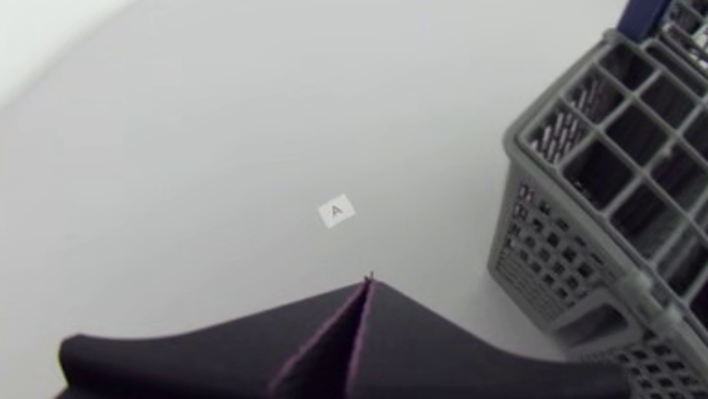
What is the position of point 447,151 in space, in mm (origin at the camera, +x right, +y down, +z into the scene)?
(55, -28, 240)

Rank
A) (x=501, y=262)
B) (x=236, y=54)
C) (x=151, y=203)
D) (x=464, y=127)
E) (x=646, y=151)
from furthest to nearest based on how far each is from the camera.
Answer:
(x=236, y=54) → (x=151, y=203) → (x=464, y=127) → (x=501, y=262) → (x=646, y=151)

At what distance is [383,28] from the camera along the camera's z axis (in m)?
0.297

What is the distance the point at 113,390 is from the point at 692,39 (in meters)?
0.180

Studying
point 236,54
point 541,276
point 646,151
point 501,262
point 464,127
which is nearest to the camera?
point 646,151

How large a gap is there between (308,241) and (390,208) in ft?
0.165

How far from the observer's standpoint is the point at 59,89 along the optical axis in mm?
374

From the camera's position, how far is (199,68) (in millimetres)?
322

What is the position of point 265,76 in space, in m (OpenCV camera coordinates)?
(-0.068, -0.091, 0.300)

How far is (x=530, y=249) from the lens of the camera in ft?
0.452

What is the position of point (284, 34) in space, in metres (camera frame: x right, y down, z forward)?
(-0.059, -0.133, 0.317)

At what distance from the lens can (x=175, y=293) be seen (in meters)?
0.237

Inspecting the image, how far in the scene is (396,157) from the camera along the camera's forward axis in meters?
0.246

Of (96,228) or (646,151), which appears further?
(96,228)

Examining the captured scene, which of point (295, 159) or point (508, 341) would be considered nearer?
point (508, 341)

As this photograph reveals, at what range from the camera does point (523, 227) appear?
5.20 inches

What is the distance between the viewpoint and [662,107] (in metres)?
0.100

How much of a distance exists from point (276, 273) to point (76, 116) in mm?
284

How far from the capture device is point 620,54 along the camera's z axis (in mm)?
106

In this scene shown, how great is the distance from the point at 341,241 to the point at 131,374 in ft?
0.625

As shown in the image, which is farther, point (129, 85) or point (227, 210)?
point (129, 85)

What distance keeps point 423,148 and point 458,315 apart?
0.331 ft
